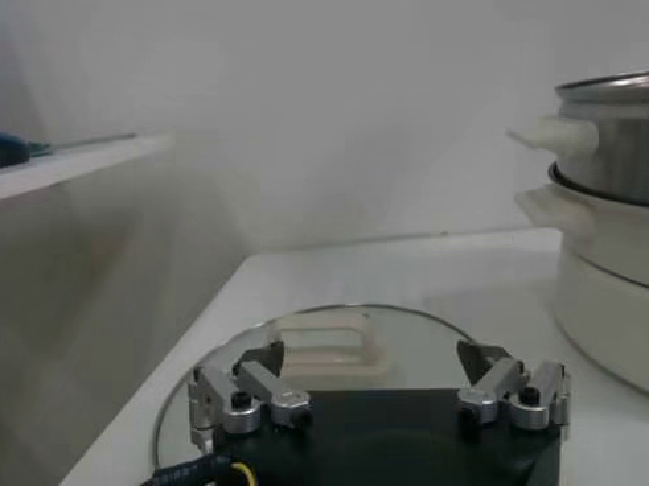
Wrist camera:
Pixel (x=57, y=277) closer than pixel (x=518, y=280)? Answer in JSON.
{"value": false}
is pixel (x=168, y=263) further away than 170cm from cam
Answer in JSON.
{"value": false}
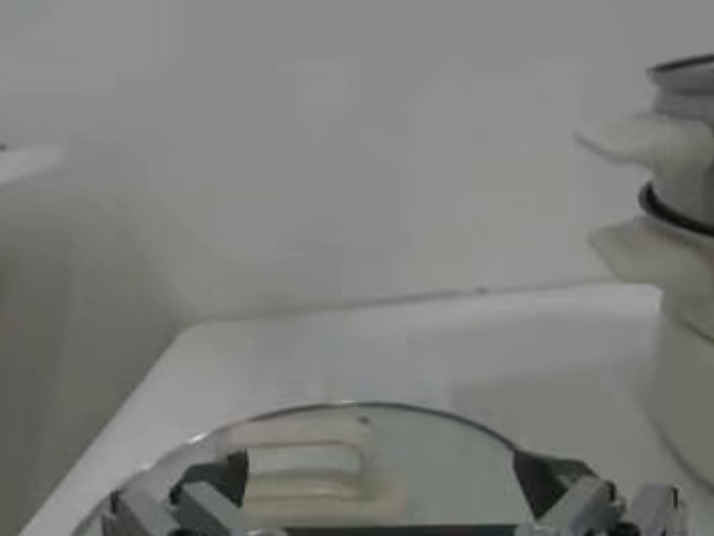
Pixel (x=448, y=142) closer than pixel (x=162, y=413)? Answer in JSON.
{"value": false}
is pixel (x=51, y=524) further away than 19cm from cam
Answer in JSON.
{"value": true}
